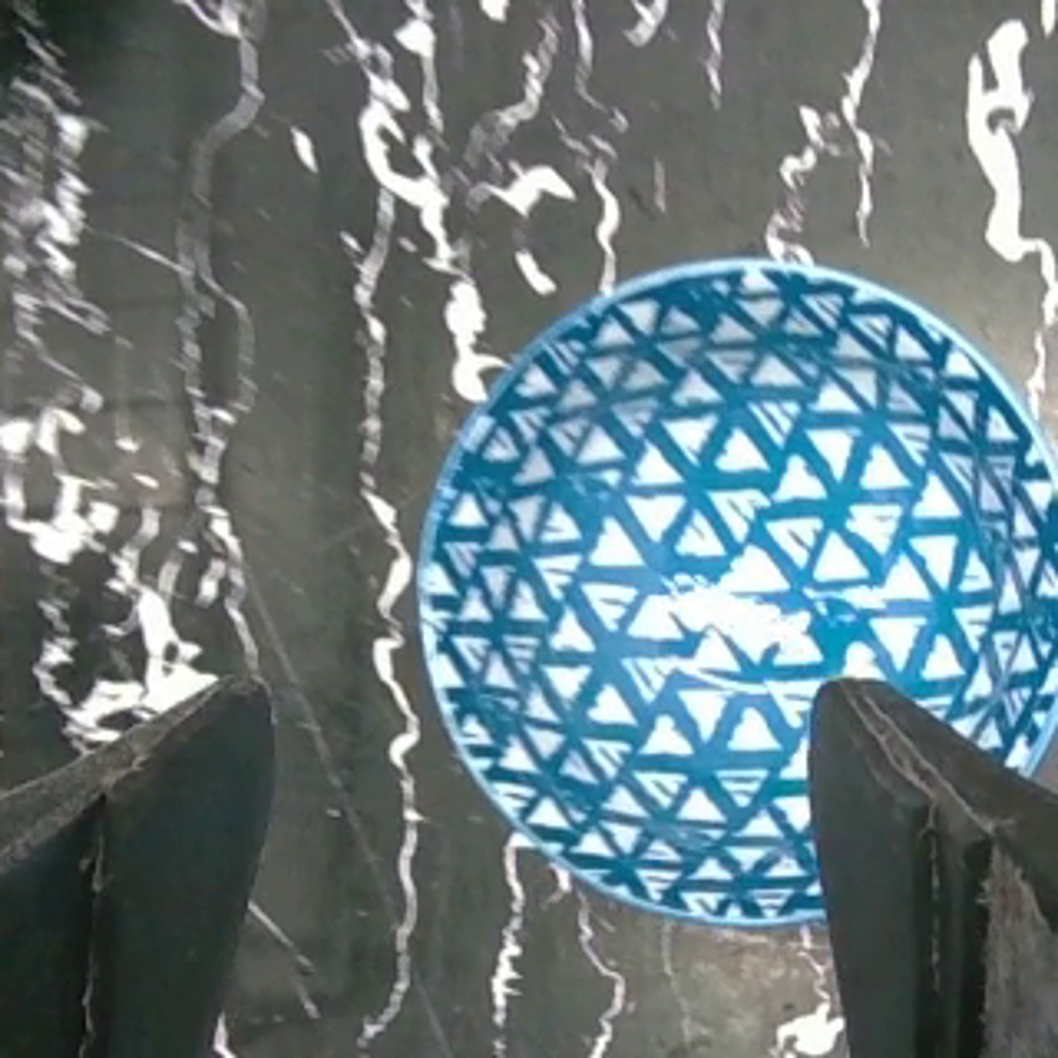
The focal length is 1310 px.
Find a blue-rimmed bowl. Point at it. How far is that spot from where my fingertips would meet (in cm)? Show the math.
Where the fingertips would meet: at (539, 701), depth ≈ 14.9 cm
Blue-rimmed bowl: at (752, 484), depth ≈ 27.1 cm
Ahead = object depth - fingertip depth = 27.1 - 14.9 = 12.2 cm
Right of the fingertips ≈ 3.7 cm
Down from the fingertips ≈ -3.1 cm
Straight-line distance = sqrt(ahead^2 + right^2 + down^2) = sqrt(12.2^2 + 3.7^2 + (-3.1)^2) = 13.1 cm
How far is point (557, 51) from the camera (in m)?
0.313
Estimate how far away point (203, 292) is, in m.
0.332
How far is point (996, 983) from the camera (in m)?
0.085
